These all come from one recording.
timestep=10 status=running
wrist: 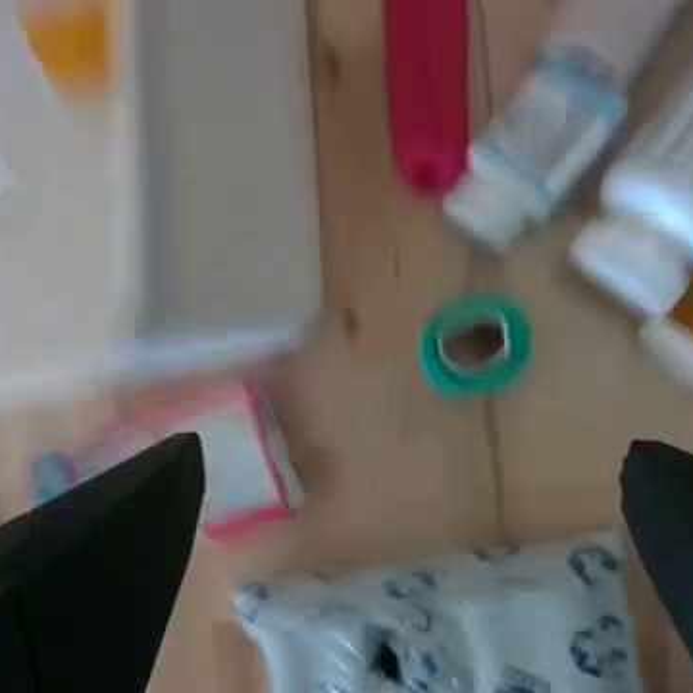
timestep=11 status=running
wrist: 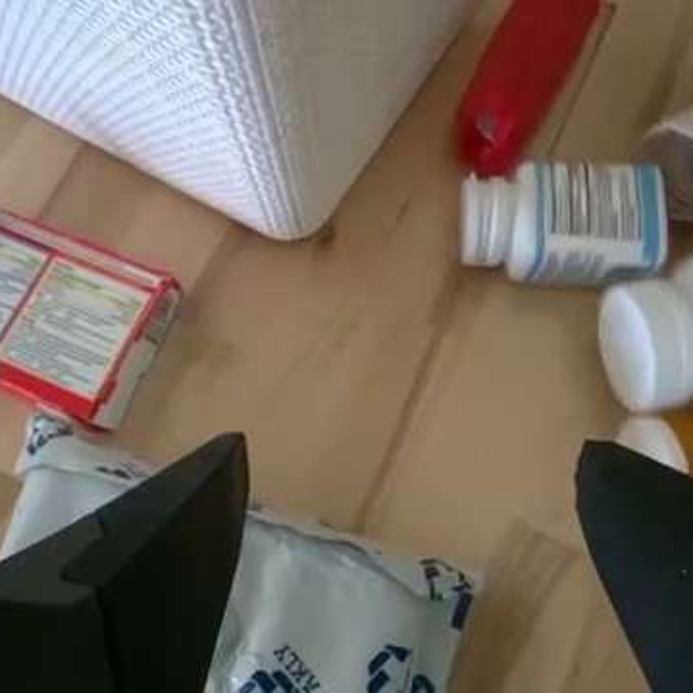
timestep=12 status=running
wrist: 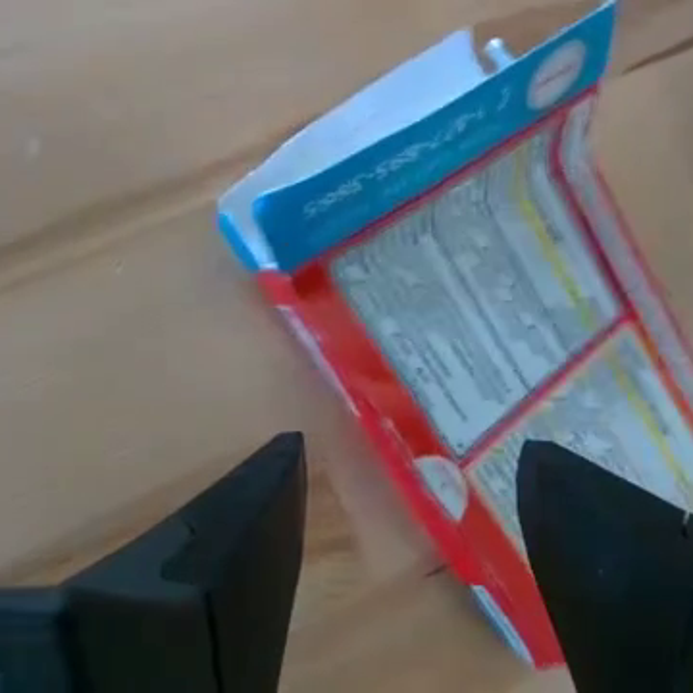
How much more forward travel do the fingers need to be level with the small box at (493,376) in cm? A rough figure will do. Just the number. 4
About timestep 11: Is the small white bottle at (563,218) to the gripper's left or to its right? right
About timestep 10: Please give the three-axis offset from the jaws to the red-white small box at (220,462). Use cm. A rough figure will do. 9 left, 12 down, 21 forward
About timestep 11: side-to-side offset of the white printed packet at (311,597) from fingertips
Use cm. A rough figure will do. 3 left
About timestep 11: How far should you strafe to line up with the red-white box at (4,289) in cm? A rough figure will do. 18 left
